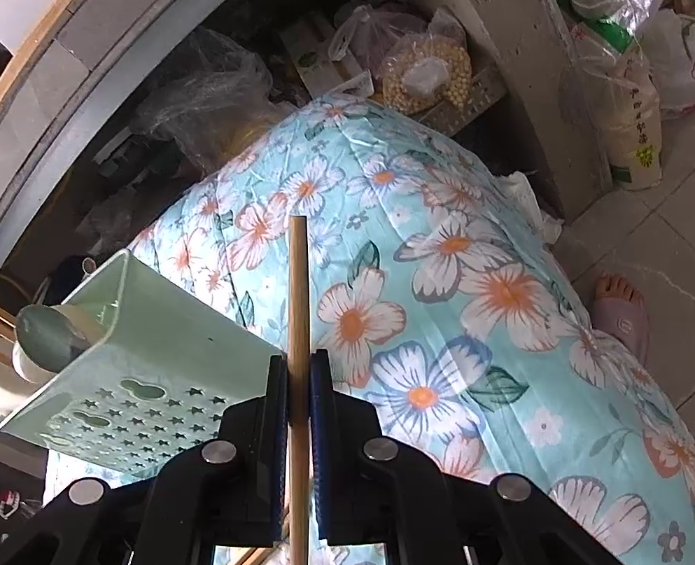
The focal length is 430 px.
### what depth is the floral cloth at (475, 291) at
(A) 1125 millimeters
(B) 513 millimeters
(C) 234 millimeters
C

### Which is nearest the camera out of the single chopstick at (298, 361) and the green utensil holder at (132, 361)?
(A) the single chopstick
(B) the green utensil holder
A

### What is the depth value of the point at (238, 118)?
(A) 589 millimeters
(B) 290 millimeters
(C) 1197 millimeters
A

